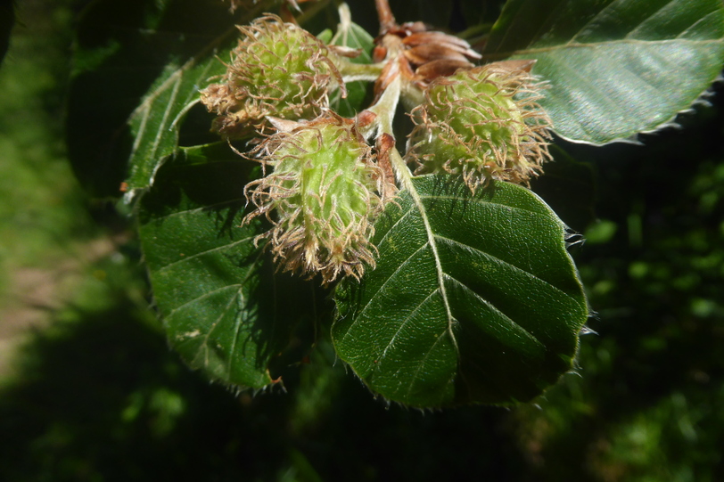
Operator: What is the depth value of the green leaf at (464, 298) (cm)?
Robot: 8.5 centimetres
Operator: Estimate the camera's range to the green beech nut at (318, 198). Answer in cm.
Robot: 7.7 centimetres
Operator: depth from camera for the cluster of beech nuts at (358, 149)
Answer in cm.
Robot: 8.0 centimetres
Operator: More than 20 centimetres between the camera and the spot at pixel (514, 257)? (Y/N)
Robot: N
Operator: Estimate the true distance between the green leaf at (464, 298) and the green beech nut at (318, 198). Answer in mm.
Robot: 28 millimetres
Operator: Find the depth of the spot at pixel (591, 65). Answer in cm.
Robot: 8.9 centimetres
